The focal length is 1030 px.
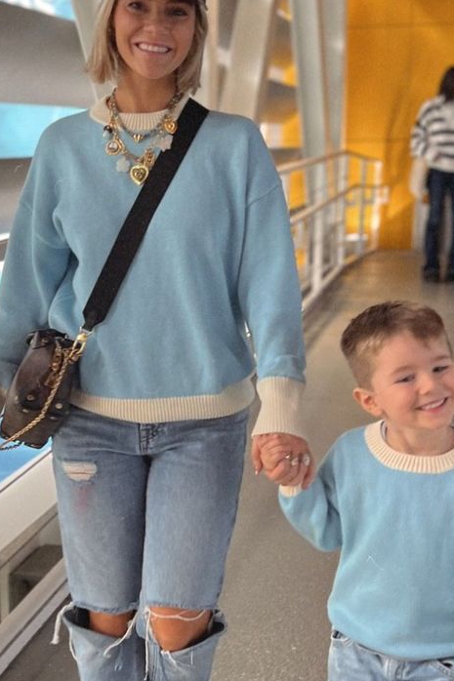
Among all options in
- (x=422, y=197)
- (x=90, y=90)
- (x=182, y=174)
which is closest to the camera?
(x=182, y=174)

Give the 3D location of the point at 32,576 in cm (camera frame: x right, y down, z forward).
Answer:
(-41, 49, 213)

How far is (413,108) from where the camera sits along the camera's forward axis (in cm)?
168

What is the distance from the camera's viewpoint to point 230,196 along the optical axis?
4.05 ft

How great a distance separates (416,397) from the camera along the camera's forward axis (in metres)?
1.20

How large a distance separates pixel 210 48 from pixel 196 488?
4.67 ft

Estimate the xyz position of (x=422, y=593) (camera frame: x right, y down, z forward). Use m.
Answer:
(0.24, 0.31, 1.26)

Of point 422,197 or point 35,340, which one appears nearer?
point 35,340

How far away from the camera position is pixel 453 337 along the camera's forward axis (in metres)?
1.64

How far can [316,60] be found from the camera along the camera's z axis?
2636mm

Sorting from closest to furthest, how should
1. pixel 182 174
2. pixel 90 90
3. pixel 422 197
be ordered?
pixel 182 174 → pixel 422 197 → pixel 90 90

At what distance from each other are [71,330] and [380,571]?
491mm

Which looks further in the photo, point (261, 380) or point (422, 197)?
point (422, 197)

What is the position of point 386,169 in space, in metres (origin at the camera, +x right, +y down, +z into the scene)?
(0.29, -0.31, 1.91)

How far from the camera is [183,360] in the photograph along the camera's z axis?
127 centimetres

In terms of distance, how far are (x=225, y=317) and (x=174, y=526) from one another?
0.89ft

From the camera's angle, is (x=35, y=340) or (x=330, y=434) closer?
(x=35, y=340)

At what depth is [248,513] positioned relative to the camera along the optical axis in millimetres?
2459

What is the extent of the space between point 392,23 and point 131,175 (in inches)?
28.1

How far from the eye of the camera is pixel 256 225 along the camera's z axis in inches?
48.7

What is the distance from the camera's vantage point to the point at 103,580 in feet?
4.41

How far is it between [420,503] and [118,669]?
1.56 feet

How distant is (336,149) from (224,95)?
1.18 m
